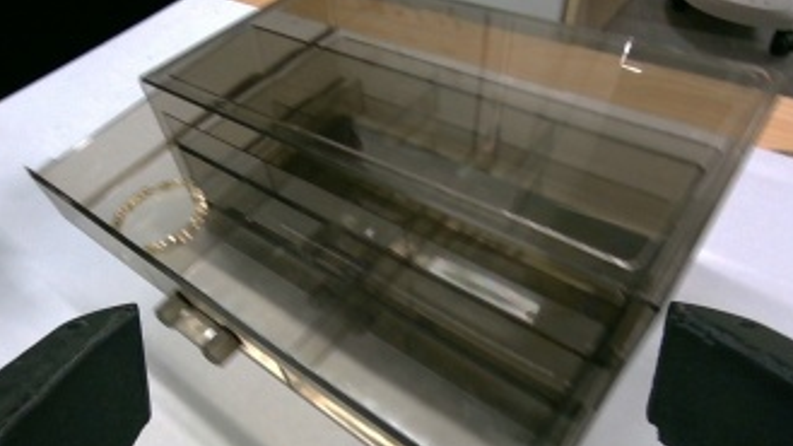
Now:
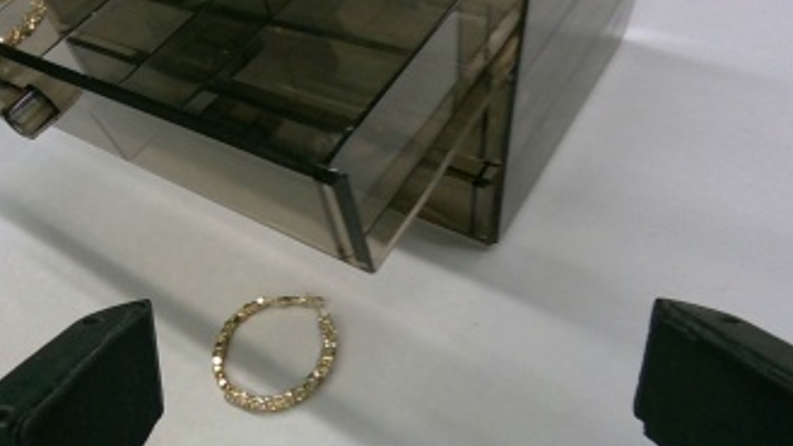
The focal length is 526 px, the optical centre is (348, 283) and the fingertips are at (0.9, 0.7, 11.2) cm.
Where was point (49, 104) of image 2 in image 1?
[234, 337]
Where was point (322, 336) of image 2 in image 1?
out of view
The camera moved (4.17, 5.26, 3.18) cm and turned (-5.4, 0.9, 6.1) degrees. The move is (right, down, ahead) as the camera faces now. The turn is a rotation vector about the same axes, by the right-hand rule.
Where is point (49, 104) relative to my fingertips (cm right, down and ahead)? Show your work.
In image 1: (234, 337)
Lens distortion: small
With the camera's turn undone = (234, 337) rotated by (5.4, -0.9, -6.1) degrees = (230, 300)
Shift in y = 300 - 104 = 196 px
Pixels from centre = 300 - 283 = 17 px
Depth = (focal length * move down - pixels from centre * move ahead) / shift = (526 * 5.26 - 17 * 3.18) / 196 = (2766.76 - 54.06) / 196 = 2712.7 / 196 = 13.8 cm
Right of the camera = (x - centre x) * depth / focal length = (49 - 348) * 13.8 / 526 = -7.8 cm
Down from the camera = (y - centre y) * depth / focal length = (104 - 283) * 13.8 / 526 = -4.7 cm
From the fingertips = (right, down, depth) - fingertips = (-7.8, -4.7, 13.8) - (0.9, 0.7, 11.2) = (-8.7, -5.4, 2.6) cm
Between the fingers? no
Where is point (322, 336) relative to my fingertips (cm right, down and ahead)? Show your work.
In image 1: out of view, so can't triangulate
Depth ~ 18.1 cm
Right of the camera = (x - centre x) * depth / focal length = (322 - 348) * 18.1 / 526 = -0.9 cm
Down from the camera = (y - centre y) * depth / focal length = (336 - 283) * 18.1 / 526 = 1.8 cm
From the fingertips = (right, down, depth) - fingertips = (-0.9, 1.8, 18.1) - (0.9, 0.7, 11.2) = (-1.8, 1.1, 6.9) cm
Between the fingers? no
